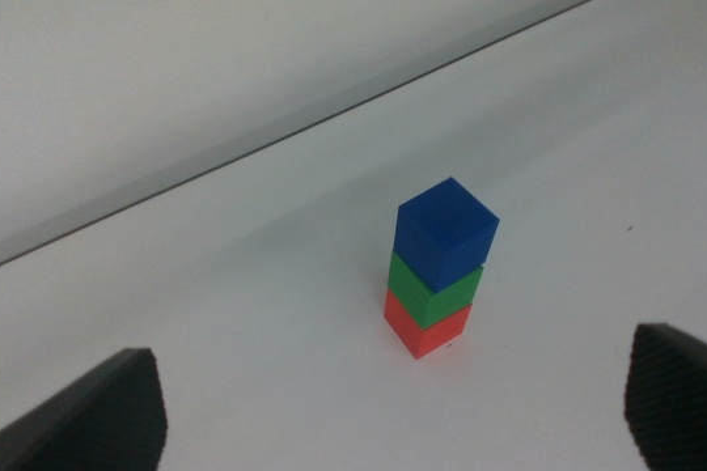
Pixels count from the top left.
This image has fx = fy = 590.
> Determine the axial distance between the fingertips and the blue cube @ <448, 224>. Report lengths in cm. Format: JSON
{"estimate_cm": 27}
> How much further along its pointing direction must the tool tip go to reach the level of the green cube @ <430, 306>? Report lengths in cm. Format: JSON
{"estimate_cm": 28}
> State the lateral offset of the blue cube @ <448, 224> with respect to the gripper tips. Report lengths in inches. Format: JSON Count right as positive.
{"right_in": 2}
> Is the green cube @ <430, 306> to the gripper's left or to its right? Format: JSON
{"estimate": "right"}
